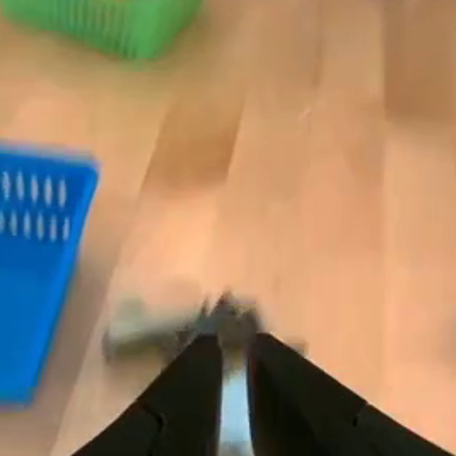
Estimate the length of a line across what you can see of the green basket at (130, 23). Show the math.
True size ≈ 14.5 cm
Opposite edges: (0, 3), (198, 3)
Size in pixels = 198 − 0 = 198 px
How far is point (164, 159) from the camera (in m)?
0.338
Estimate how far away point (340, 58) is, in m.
0.406
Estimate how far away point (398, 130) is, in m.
0.363
